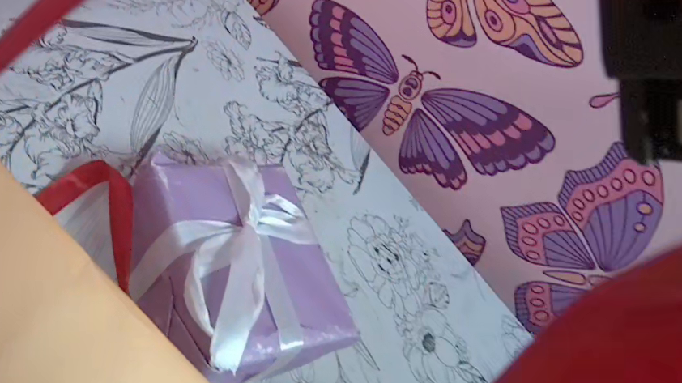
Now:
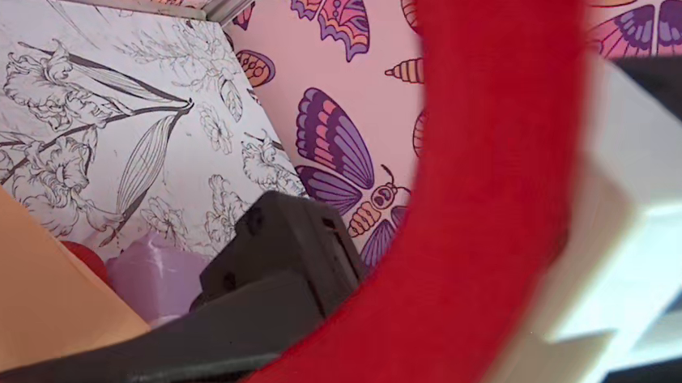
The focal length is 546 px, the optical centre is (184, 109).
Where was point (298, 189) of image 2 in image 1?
[323, 101]
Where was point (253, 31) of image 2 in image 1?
out of view
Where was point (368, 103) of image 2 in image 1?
out of view
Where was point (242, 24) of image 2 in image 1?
out of view
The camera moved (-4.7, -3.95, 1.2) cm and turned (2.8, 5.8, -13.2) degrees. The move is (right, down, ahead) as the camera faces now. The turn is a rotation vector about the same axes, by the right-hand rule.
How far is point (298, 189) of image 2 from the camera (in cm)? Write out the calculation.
In image 1: (323, 101)
Lens distortion: small
With the camera's turn undone = (323, 101) rotated by (-2.8, -5.8, 13.2) degrees = (261, 152)
Shift in x = 261 − 298 = -37 px
Pixels from centre = 261 − 184 = 77 px
Depth = (focal length × move right − pixels from centre × move ahead) / shift = (546 × (-4.7) − 77 × 1.2) / (-37) = (-2566.2 − 92.4) / (-37) = -2658.6 / (-37) = 71.9 cm
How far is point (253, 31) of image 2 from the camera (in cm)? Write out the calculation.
In image 1: out of view, so can't triangulate
Estimated depth ≈ 81.1 cm
